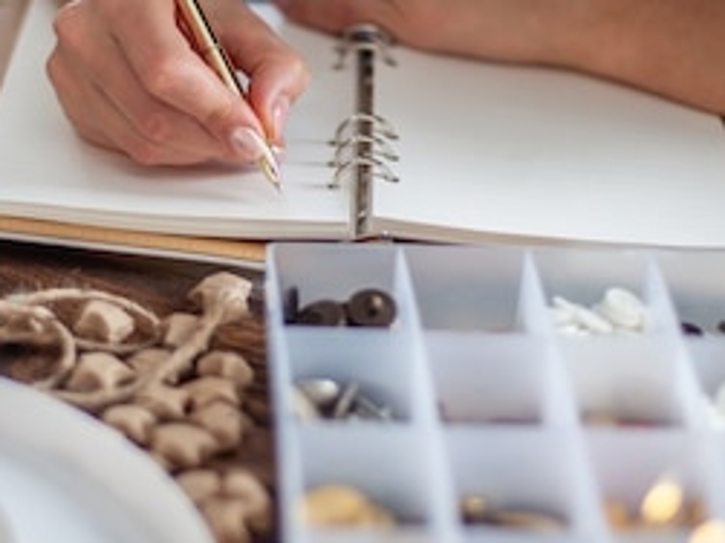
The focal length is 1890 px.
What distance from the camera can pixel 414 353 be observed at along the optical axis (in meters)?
0.72

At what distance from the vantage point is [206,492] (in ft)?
2.25

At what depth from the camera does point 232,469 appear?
0.70 metres

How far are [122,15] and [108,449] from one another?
278 millimetres

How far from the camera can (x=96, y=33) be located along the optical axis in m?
0.90

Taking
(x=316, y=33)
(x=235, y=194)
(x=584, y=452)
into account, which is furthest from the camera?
(x=316, y=33)

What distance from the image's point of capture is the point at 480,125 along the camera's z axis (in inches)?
38.0

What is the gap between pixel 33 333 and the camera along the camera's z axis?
78 cm

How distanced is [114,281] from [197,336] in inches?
2.7

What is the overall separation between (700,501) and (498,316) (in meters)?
0.15

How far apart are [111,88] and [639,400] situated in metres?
0.31

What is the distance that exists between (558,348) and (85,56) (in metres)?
0.30

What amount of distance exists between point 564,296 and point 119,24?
26 cm

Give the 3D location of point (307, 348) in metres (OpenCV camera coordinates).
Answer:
(-0.02, 0.03, 0.74)

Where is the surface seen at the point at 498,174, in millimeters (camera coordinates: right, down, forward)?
(65, -47, 917)

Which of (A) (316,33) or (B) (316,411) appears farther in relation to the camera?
(A) (316,33)

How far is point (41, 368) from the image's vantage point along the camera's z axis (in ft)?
2.50

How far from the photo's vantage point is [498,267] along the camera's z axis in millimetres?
776

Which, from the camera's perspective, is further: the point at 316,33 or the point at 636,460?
the point at 316,33

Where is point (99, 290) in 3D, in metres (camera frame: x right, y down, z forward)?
(-0.11, 0.01, 0.83)

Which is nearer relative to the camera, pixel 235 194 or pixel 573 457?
pixel 573 457

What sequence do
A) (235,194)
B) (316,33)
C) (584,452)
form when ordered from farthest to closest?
(316,33)
(235,194)
(584,452)

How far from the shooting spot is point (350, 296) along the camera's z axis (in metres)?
0.77
